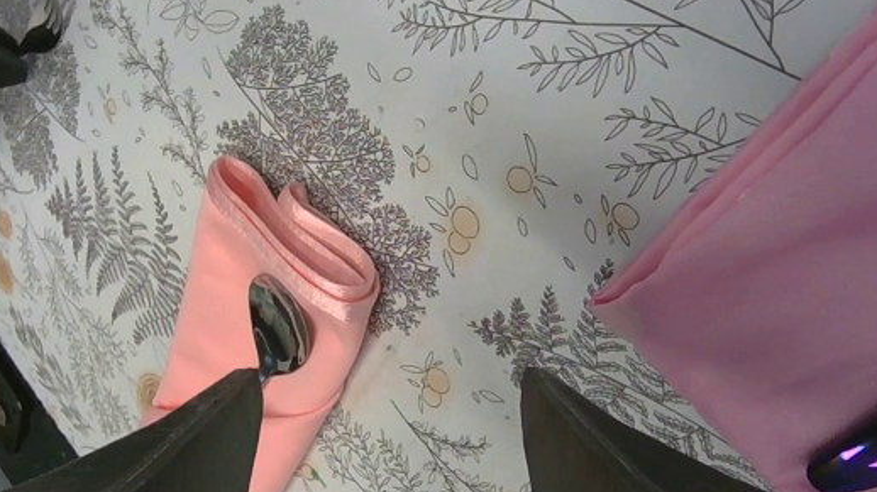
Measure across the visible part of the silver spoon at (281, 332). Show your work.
True span ≈ 4.0 cm
Edges: (273, 277), (288, 373)
Span in pixels = √((288 - 273)² + (373 - 277)²) = 97 px
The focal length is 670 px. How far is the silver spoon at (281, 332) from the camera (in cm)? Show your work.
Distance = focal length · true span / span in pixels = 670 · 4.0 / 97 = 27.6 cm
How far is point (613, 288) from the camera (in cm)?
18.1
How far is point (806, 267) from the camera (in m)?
0.151
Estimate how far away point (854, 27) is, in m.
0.145
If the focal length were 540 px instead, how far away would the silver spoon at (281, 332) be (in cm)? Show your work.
Distance = focal length · true span / span in pixels = 540 · 4.0 / 97 = 22.3 cm
